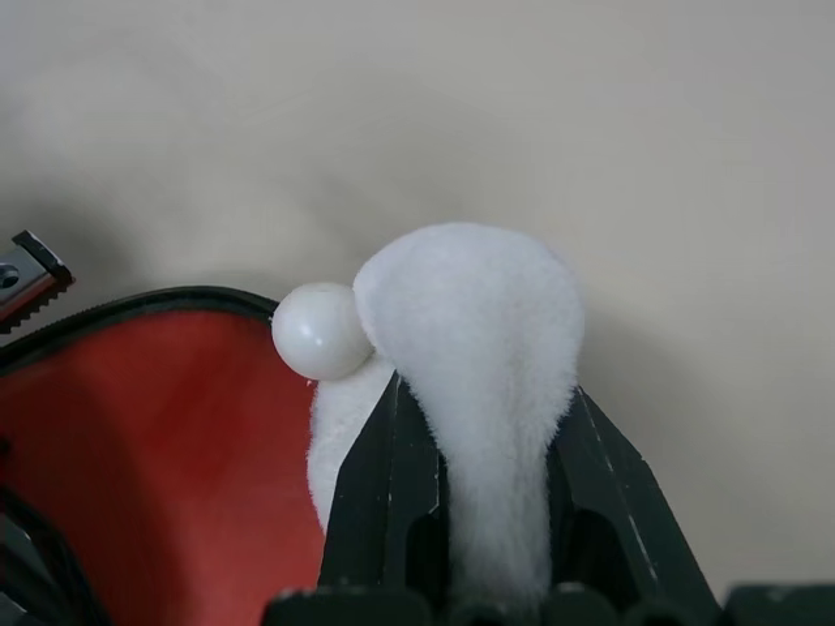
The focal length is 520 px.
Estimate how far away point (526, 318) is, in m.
0.072
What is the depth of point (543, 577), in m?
0.062
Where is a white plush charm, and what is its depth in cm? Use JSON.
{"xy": [467, 307], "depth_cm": 7.1}
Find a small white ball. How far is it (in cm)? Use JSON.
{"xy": [320, 339], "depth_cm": 9.5}
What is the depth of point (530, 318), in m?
0.072
